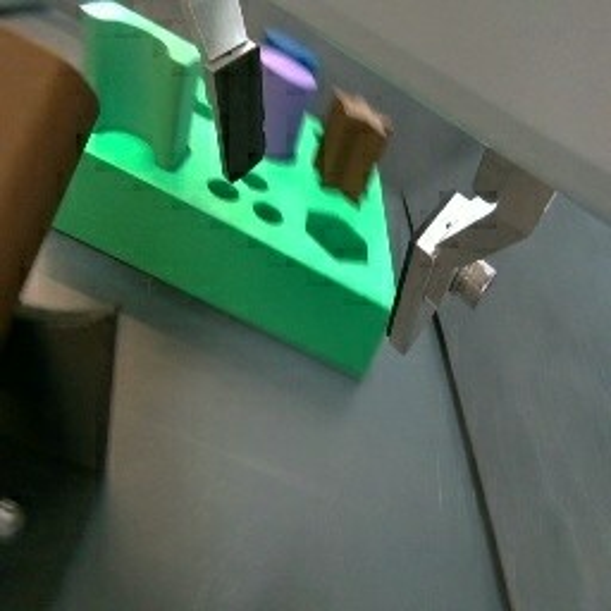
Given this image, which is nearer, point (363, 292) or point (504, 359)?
point (363, 292)

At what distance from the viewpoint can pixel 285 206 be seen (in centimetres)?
26.4

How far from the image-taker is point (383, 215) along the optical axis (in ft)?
1.050

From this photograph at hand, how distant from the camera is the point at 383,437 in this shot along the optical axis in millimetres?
239

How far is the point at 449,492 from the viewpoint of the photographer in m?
0.232

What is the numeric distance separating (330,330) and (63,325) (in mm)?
161

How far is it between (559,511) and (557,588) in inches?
1.24

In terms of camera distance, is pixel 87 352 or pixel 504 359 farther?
pixel 504 359

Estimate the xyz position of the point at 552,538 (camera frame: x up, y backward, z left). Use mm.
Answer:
(-94, -199, -137)

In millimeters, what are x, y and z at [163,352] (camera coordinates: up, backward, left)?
(-20, -214, 78)

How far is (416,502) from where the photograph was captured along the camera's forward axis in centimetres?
21.8

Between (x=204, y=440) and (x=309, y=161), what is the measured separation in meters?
0.214

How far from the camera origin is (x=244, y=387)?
22.1cm

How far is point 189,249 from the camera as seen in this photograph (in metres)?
0.233

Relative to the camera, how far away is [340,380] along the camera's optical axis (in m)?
0.255

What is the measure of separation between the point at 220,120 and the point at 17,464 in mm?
131

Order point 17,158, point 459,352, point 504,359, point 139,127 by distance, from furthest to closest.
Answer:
1. point 459,352
2. point 504,359
3. point 139,127
4. point 17,158

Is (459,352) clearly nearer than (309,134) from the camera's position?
Yes

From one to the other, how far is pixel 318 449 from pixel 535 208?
160mm

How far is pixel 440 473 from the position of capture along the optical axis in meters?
0.239

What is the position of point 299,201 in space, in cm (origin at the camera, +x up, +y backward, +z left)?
(5.8, -27.7, -0.1)

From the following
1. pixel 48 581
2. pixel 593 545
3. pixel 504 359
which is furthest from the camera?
pixel 504 359

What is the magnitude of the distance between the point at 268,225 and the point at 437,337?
0.186 metres
